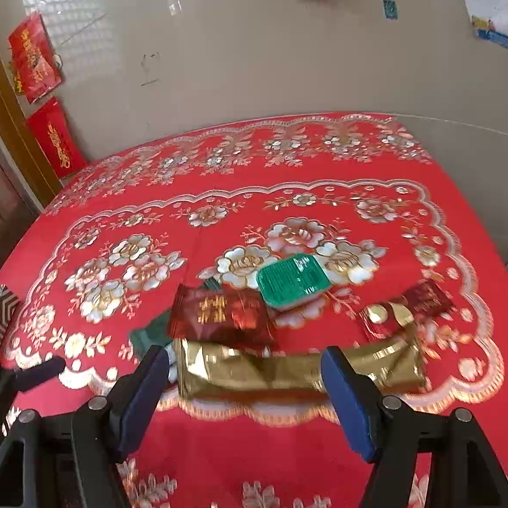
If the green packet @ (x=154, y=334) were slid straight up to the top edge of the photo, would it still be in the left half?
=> Yes
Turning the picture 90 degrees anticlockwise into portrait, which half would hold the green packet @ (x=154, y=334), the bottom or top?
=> Bottom
